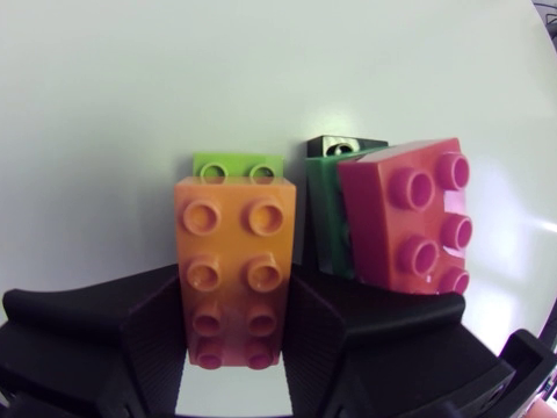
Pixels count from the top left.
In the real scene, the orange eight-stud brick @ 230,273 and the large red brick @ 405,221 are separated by 5.1 centimeters, point to point.
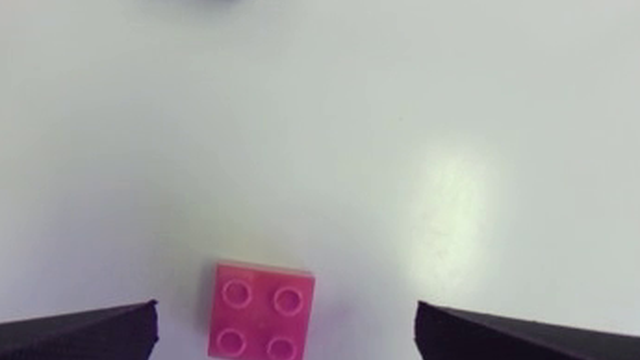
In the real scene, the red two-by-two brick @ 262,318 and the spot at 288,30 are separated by 10.5 centimeters, point to point.
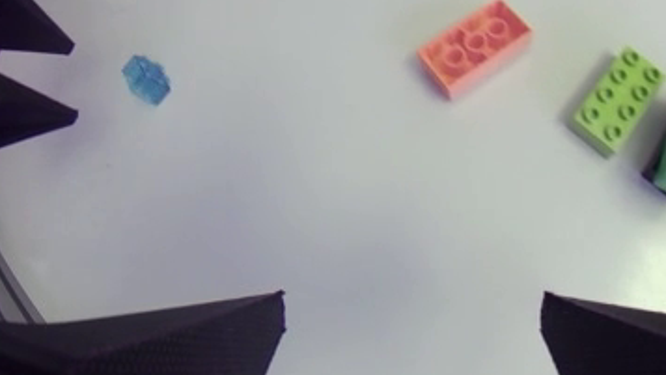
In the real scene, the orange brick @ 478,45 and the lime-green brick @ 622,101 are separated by 9.1 centimeters, point to point.
